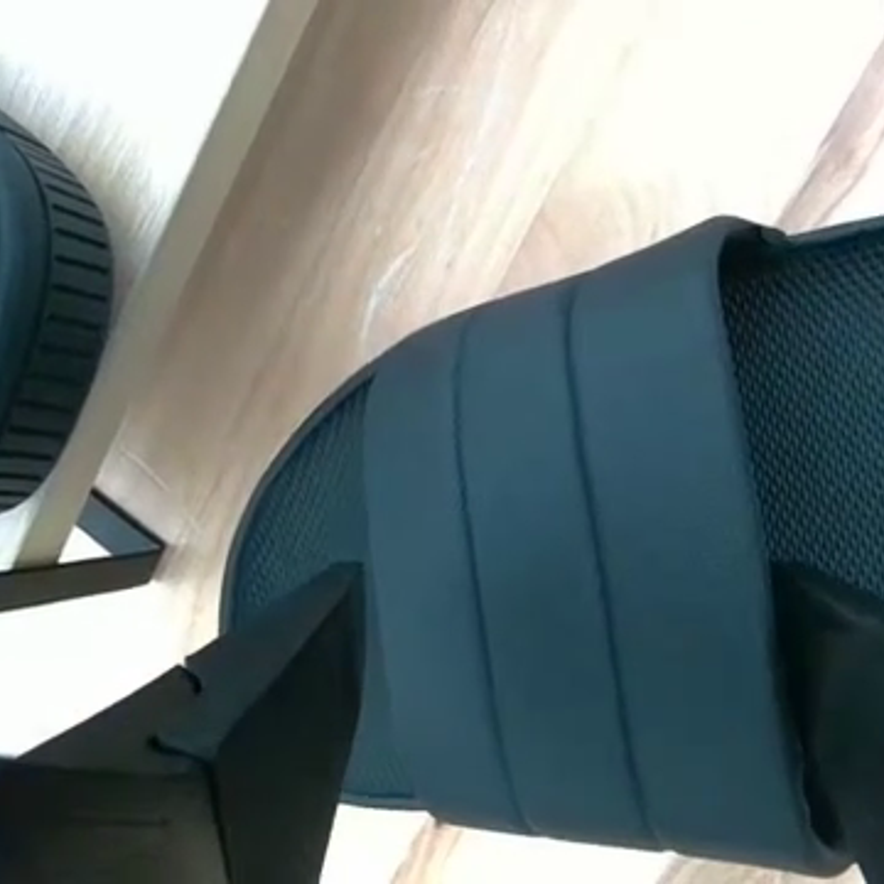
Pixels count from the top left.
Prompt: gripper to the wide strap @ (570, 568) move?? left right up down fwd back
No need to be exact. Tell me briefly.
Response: Go 1 mm right, 3 mm up and 0 mm forward.

